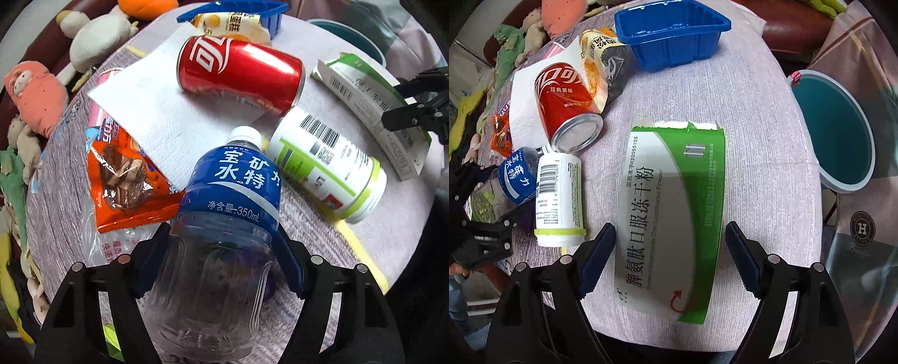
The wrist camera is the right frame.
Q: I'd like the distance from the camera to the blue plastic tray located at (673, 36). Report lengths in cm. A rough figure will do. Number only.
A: 12
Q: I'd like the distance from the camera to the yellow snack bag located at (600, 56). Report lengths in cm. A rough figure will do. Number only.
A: 11
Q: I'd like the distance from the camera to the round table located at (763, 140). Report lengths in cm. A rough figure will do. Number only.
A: 14
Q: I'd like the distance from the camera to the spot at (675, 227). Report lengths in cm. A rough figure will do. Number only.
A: 11
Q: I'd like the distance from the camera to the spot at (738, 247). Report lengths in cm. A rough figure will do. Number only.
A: 9
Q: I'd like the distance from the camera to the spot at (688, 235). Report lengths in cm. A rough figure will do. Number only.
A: 10
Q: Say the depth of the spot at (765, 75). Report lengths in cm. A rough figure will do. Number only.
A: 15
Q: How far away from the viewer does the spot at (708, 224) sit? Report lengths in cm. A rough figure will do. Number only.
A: 10
